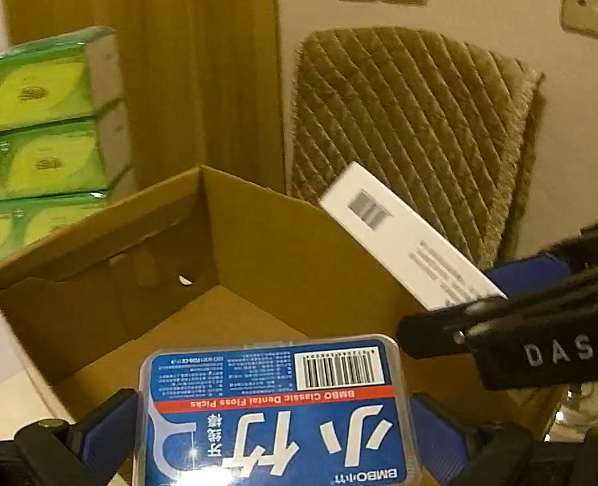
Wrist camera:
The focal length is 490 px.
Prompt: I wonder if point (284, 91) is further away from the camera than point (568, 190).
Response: Yes.

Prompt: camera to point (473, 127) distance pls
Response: Around 64.2 cm.

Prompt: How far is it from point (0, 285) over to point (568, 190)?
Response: Around 70.8 cm.

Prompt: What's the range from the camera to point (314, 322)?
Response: Around 40.3 cm.

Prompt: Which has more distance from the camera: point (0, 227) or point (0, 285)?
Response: Point (0, 227).

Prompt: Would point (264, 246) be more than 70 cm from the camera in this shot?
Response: No.

